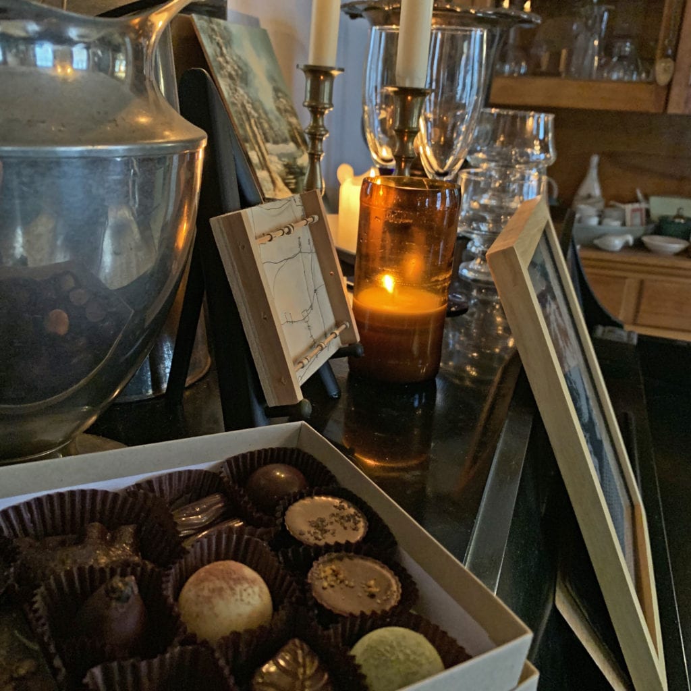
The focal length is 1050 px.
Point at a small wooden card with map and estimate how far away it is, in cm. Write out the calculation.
Pixel: (285, 291)
Edges: (270, 202), (302, 397)
Size in the image = sqrt((302 - 270)^2 + (397 - 202)^2) = 198 px
Actual size ≈ 12.1 cm
Distance from the camera = focal length * actual size / size in the image = 1050 * 12.1 / 198 = 64.2 cm
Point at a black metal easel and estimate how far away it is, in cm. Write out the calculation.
Pixel: (212, 279)
Edges: (199, 69), (243, 426)
Size in the image = sqrt((243 - 199)^2 + (426 - 69)^2) = 360 px
Actual size ≈ 21.4 cm
Distance from the camera = focal length * actual size / size in the image = 1050 * 21.4 / 360 = 62.4 cm
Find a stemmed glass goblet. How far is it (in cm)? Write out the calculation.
Pixel: (452, 98)
Edges: (439, 178), (463, 28)
Size in the image = sqrt((463 - 439)^2 + (178 - 28)^2) = 152 px
Actual size ≈ 14.8 cm
Distance from the camera = focal length * actual size / size in the image = 1050 * 14.8 / 152 = 102.2 cm
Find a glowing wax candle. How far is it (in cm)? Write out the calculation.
Pixel: (403, 275)
Edges: (395, 380), (409, 177)
Size in the image = sqrt((409 - 395)^2 + (380 - 177)^2) = 203 px
Actual size ≈ 14.3 cm
Distance from the camera = focal length * actual size / size in the image = 1050 * 14.3 / 203 = 74.0 cm
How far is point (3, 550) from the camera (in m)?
0.487
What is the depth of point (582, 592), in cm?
73.1
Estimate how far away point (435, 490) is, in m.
0.626
